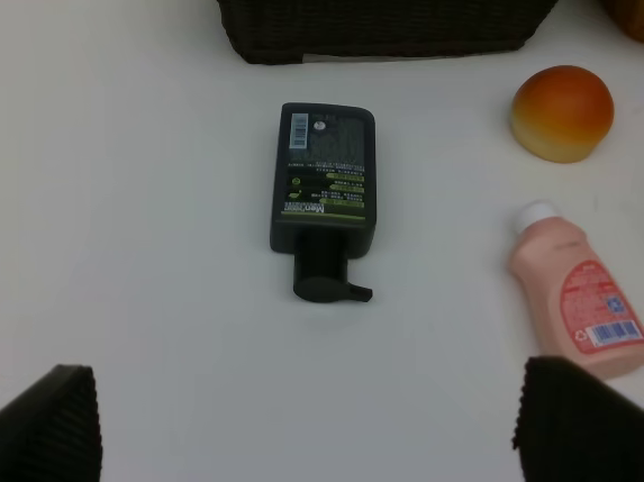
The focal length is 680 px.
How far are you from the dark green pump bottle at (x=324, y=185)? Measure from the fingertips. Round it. 30 centimeters.
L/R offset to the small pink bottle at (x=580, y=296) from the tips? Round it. 16 centimeters right.
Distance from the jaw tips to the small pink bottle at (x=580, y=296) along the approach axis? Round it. 23 centimeters.
